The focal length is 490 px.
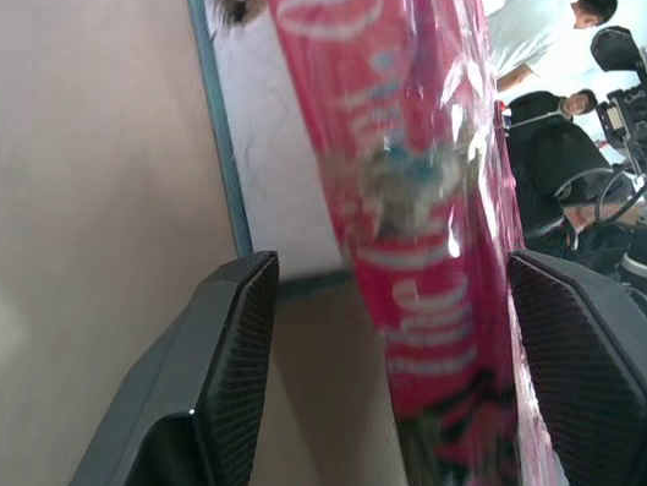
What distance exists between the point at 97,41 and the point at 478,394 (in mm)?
92

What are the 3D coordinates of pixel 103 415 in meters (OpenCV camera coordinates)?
(-0.032, 0.025, 0.071)

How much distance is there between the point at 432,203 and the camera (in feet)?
0.245

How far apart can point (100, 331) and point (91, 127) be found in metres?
0.034

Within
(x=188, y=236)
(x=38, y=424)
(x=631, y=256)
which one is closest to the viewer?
(x=38, y=424)

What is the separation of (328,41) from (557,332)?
0.060 m

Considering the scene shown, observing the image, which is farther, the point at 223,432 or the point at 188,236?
the point at 188,236

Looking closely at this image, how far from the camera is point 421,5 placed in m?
0.071

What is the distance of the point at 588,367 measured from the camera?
6.9cm

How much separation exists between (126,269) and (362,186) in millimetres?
41

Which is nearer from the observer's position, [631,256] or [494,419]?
[494,419]

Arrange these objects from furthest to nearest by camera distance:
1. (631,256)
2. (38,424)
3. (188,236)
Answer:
(631,256)
(188,236)
(38,424)

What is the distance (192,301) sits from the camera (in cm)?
8.2

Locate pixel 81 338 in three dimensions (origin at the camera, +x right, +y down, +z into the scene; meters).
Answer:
(-0.036, 0.014, 0.073)

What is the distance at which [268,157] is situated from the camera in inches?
4.09

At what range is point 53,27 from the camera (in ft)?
0.265

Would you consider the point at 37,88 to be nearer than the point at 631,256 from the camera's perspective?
Yes

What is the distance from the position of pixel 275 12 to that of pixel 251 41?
2.9 cm

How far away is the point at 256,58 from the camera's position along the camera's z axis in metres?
0.103

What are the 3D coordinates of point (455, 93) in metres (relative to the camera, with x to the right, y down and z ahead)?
(0.021, -0.024, 0.075)

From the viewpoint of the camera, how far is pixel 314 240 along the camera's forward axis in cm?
10.5

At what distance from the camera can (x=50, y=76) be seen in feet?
0.260

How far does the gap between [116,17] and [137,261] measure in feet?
0.152
